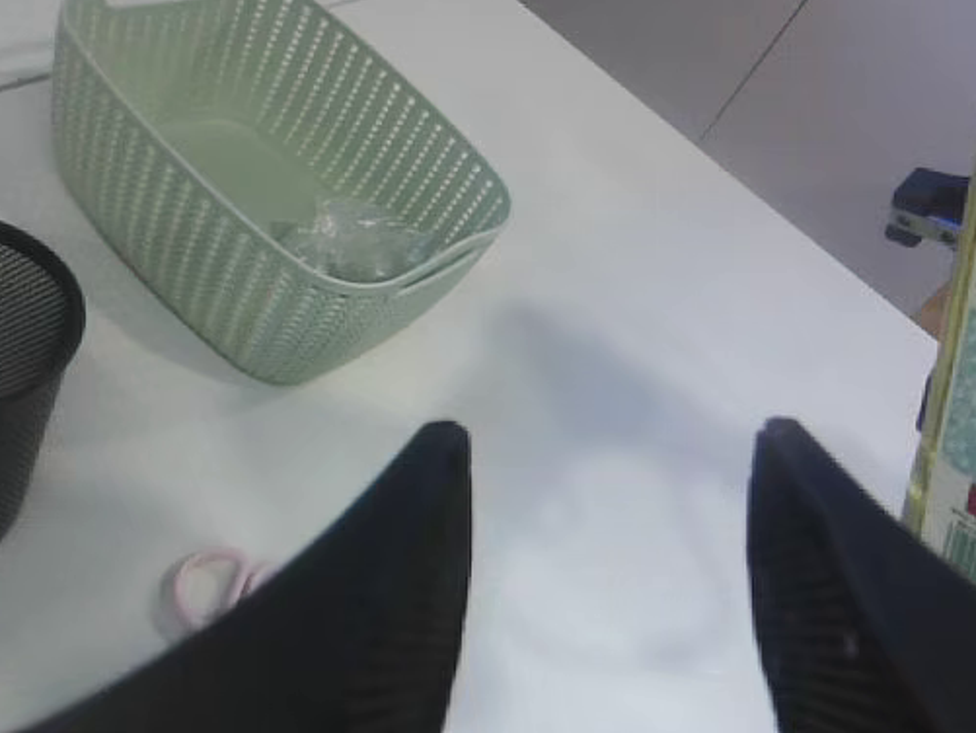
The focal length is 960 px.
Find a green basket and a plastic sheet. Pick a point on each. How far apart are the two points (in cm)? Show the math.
Green basket: at (207, 20), depth ≈ 52.3 cm
Plastic sheet: at (351, 238), depth ≈ 49.6 cm
Offset across the image ≈ 14.5 cm
Depth offset = 52.3 - 49.6 = 2.7 cm
Total distance = sqrt(offset across the image^2 + depth offset^2) = sqrt(14.5^2 + 2.7^2) = 14.7 cm
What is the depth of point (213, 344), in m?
0.450
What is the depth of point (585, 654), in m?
0.442
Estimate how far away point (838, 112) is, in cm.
135.3
